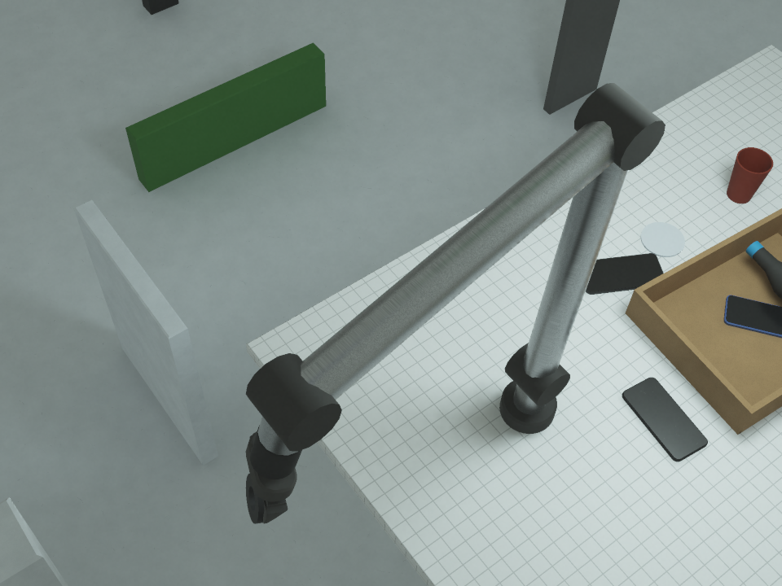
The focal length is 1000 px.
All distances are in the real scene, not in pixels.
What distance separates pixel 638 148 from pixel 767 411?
753 mm

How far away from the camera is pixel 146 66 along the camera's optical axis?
358.2 centimetres

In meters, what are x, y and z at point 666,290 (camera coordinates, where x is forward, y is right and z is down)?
(1.886, 0.519, -0.004)

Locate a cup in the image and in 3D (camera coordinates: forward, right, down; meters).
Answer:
[748, 174], at (1.969, 0.702, -0.233)

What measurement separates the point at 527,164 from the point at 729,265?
147.1 cm

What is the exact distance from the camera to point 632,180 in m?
2.077

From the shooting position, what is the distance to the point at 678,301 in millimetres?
1895

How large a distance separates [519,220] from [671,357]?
781mm

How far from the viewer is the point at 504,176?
3.324 metres

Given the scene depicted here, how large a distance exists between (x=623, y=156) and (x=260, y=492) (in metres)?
0.584

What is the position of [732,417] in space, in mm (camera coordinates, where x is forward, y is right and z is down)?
(1725, 588, 214)

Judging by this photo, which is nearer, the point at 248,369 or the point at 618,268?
the point at 618,268

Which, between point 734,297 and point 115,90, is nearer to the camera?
point 734,297

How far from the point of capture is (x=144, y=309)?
7.365 ft

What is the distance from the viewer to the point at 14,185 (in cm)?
323.6

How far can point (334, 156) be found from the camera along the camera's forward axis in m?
3.352

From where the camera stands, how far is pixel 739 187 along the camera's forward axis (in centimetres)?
201.0

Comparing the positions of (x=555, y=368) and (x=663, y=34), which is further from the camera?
(x=663, y=34)
